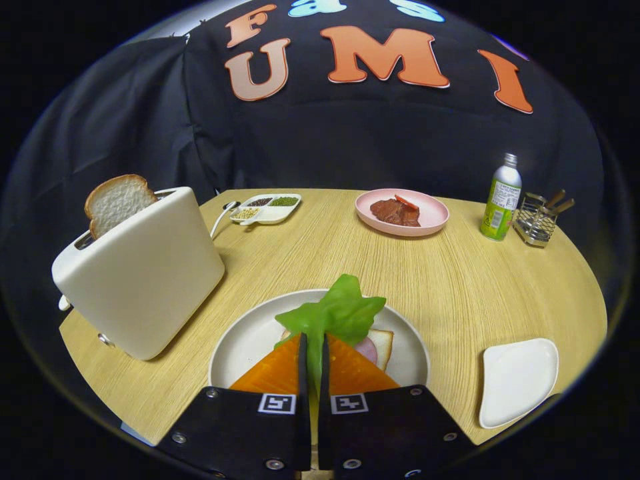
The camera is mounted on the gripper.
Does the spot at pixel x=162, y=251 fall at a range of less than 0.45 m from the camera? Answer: yes
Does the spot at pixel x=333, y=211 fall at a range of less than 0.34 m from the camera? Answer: no
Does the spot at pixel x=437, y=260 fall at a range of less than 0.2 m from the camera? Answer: no
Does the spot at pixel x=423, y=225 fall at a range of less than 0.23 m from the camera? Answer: no
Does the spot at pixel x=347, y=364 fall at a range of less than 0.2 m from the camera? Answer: yes
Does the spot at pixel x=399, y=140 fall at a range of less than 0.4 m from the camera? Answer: no
